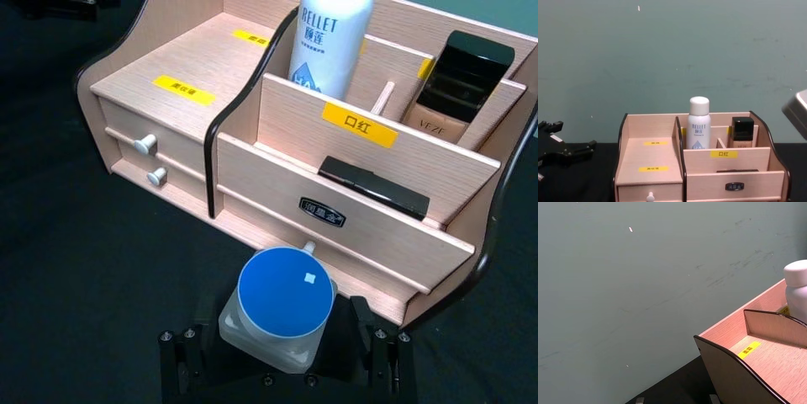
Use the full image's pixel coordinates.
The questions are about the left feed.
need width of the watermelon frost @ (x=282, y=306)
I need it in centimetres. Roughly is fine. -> 5 centimetres.
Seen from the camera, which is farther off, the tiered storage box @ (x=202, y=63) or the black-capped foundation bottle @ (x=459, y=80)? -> The tiered storage box.
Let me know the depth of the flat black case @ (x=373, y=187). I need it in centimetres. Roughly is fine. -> 23 centimetres.
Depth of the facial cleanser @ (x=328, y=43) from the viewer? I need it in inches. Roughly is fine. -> 8 inches.
